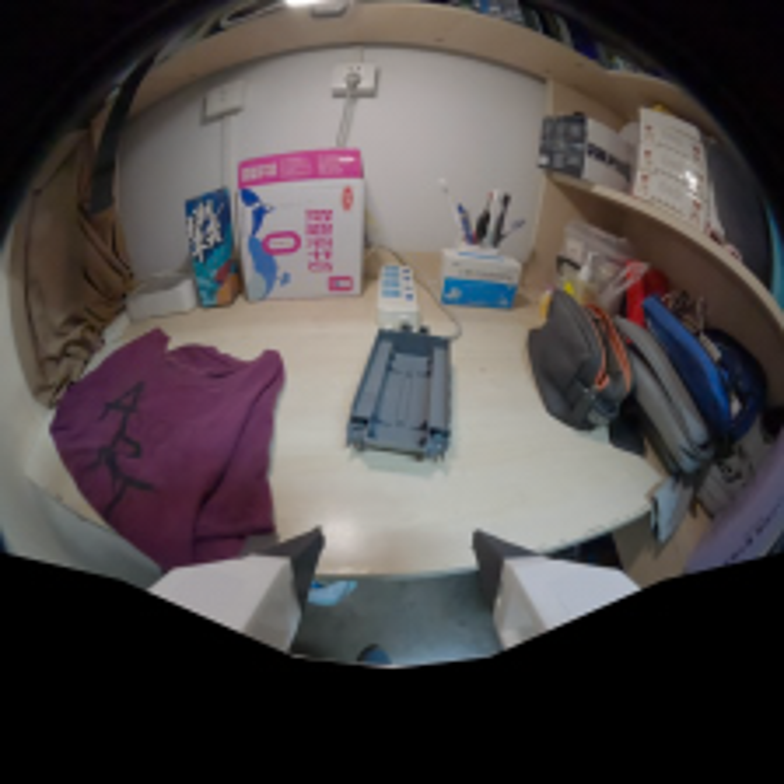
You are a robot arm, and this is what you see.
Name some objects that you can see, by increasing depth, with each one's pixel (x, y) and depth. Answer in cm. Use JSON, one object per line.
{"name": "purple t-shirt", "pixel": [169, 446], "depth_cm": 26.2}
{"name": "dark gray pouch", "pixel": [579, 358], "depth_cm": 29.7}
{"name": "gray plastic tray", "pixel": [404, 393], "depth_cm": 34.3}
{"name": "white box", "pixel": [302, 215], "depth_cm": 42.8}
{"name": "blue and white box", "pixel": [481, 278], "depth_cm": 50.6}
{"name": "white power strip", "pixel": [397, 288], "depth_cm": 50.9}

